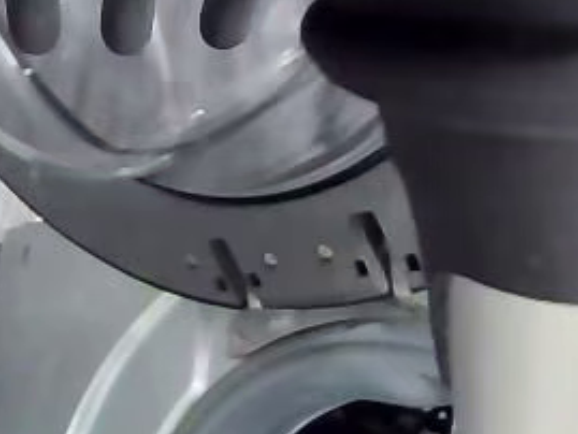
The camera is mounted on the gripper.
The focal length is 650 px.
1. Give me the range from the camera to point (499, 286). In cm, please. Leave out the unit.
8.1
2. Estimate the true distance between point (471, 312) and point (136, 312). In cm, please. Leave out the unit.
43.7
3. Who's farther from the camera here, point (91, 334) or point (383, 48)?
point (91, 334)
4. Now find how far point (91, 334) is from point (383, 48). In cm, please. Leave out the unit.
51.5
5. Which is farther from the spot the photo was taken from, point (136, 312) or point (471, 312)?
point (136, 312)
